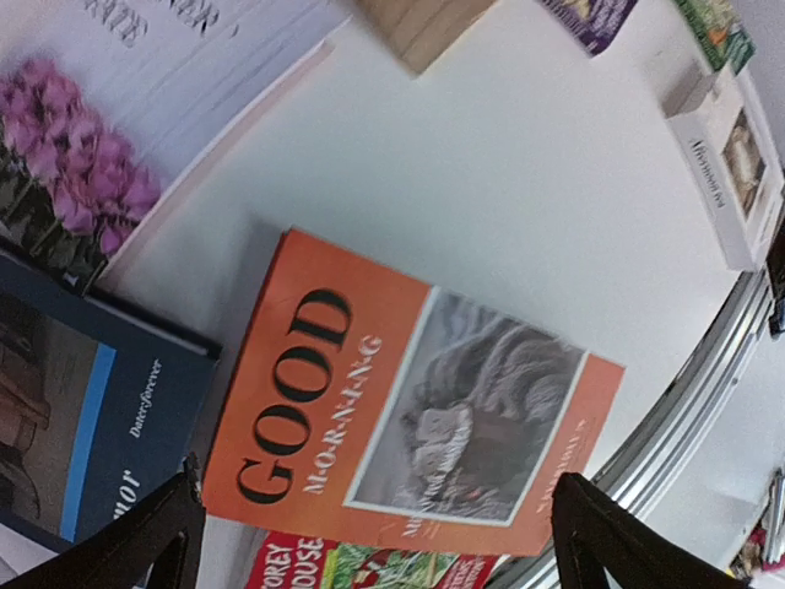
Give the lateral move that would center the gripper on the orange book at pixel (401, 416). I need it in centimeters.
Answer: Right by 1.2 cm.
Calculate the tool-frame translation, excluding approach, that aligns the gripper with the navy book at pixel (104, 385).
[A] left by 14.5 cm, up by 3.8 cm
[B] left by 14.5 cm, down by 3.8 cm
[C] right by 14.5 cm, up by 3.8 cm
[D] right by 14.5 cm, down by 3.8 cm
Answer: B
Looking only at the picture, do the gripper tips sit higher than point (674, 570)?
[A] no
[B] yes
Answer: B
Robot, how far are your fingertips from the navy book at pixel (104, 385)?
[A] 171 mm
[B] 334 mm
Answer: A
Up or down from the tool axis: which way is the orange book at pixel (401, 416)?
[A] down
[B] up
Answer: A
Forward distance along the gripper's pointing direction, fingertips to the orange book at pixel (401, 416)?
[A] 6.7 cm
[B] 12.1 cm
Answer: B
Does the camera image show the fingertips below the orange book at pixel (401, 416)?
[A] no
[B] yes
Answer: B
